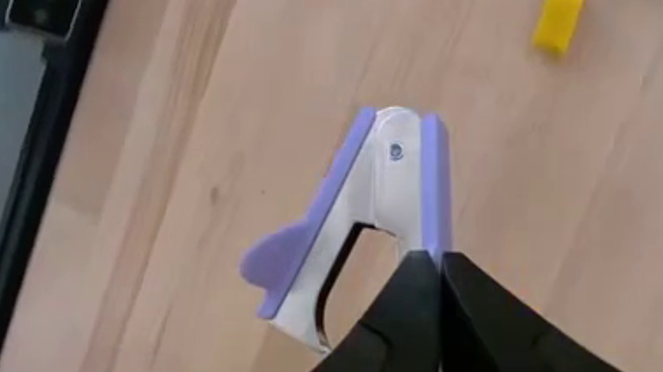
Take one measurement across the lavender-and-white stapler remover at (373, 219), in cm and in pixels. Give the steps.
Physical size ≈ 5.9 cm
Opposite edges: (285, 330), (444, 130)
Size in pixels = √((444 - 285)² + (330 - 130)²) = 256 px
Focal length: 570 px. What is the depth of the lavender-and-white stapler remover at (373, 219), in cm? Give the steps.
Depth = focal length × physical size / size in pixels = 570 × 5.9 / 256 = 13.1 cm
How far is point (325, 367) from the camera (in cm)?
6.5
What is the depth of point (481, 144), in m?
0.308
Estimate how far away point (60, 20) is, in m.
0.355
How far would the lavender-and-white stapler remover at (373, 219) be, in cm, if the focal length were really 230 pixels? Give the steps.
Depth = focal length × physical size / size in pixels = 230 × 5.9 / 256 = 5.3 cm
